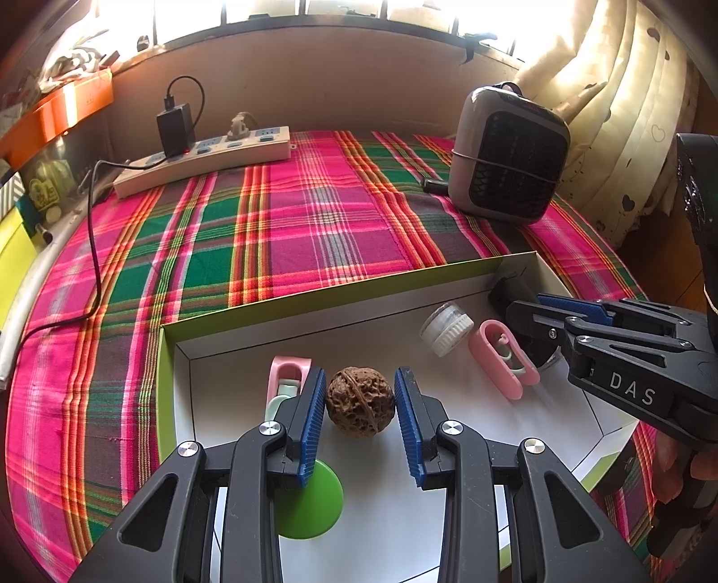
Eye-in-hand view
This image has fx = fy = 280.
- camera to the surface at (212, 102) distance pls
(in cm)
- Roughly 34 centimeters.
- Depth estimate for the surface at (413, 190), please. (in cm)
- Roughly 27 centimeters.
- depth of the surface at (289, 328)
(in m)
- 0.14 meters from the camera.
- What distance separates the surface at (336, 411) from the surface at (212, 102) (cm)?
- ~53 centimeters
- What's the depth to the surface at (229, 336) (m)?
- Roughly 0.13 meters from the viewpoint.
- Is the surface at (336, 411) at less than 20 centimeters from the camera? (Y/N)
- Y
